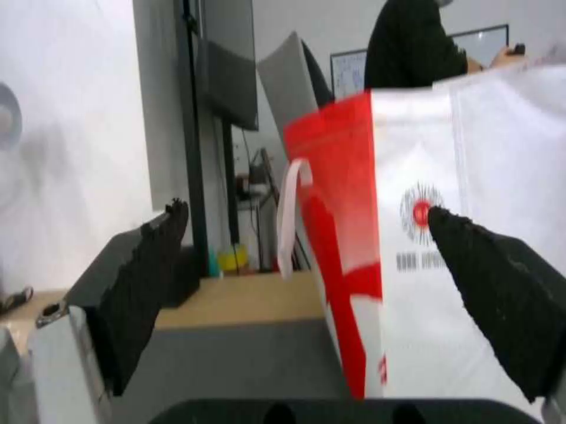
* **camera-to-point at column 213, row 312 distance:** 67.2 cm
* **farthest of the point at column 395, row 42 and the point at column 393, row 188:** the point at column 395, row 42
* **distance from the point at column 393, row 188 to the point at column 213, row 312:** 51.0 cm
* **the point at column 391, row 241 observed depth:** 28.9 cm
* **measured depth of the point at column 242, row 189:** 222.4 cm
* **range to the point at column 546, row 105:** 27.9 cm
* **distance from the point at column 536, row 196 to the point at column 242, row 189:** 202.8 cm
